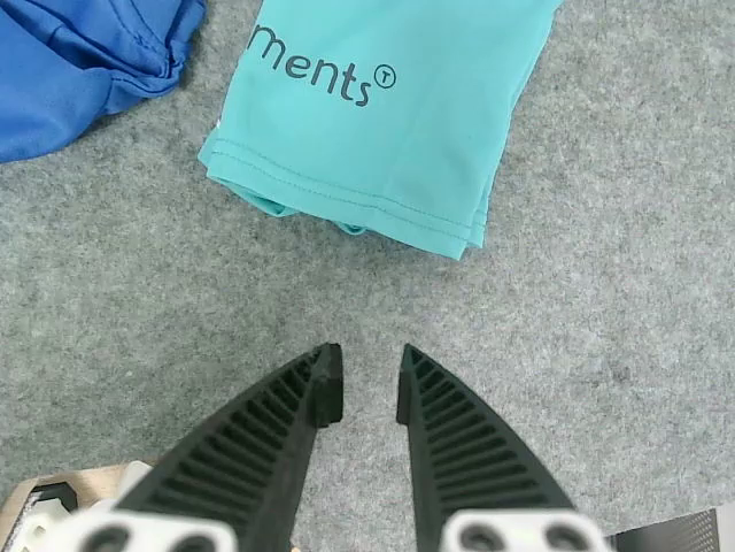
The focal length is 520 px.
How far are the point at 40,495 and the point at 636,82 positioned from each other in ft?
1.28

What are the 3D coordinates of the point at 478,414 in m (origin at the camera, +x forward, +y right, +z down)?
(0.105, 0.020, 0.028)

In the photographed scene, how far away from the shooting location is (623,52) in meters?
0.32

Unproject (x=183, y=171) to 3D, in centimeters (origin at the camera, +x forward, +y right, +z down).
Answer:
(24.8, -9.4, -5.0)

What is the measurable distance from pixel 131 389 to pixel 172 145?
11.6 cm

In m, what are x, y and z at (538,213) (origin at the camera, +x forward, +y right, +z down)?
(0.304, 0.093, -0.037)

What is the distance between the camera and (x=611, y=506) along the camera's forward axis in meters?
0.33

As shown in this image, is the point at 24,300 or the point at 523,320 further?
the point at 523,320

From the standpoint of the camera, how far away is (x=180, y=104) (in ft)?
0.81

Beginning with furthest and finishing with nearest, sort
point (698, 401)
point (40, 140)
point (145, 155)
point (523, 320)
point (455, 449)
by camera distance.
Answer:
point (698, 401), point (523, 320), point (145, 155), point (40, 140), point (455, 449)

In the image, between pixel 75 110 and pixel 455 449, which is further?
pixel 75 110

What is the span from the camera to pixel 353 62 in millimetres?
251

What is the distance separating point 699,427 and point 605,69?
0.786ft

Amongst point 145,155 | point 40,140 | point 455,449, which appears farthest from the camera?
point 145,155

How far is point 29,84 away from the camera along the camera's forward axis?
216 millimetres

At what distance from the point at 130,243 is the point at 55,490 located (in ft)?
0.39

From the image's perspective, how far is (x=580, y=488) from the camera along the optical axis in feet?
1.05

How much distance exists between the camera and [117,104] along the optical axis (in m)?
0.23

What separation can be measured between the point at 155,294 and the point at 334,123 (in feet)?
0.39

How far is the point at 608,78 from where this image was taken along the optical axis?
314 mm

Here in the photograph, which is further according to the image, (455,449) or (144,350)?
(144,350)

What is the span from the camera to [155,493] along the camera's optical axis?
0.08 meters

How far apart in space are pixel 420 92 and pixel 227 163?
10.2 centimetres
